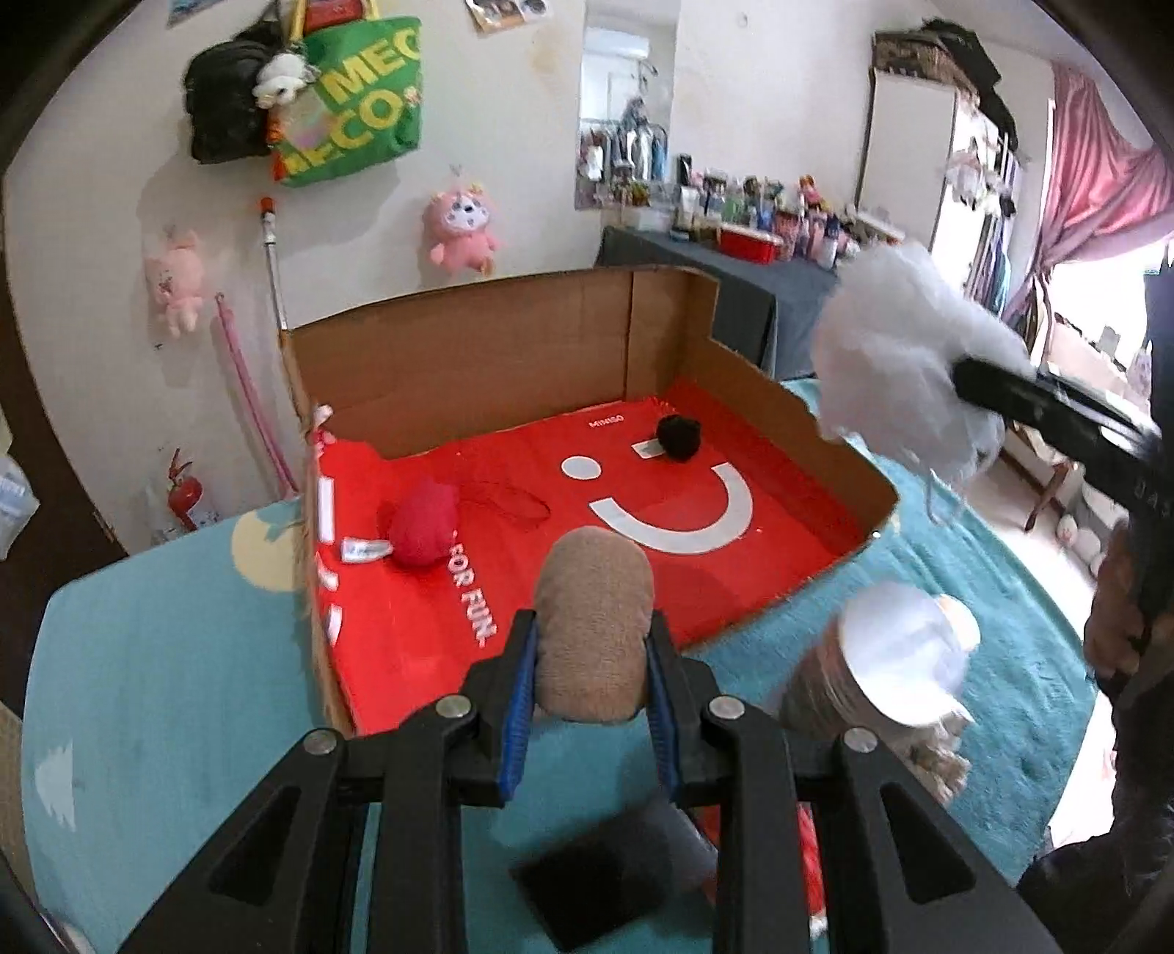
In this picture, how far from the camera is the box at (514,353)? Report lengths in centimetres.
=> Maybe 35.5 cm.
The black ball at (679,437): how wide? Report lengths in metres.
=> My estimate is 0.038 m.
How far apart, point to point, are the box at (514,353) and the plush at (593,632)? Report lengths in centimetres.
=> roughly 30.5 cm
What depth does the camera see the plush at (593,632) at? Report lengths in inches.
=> Estimated at 4.0 in.
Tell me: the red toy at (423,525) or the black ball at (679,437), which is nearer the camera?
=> Should be the red toy.
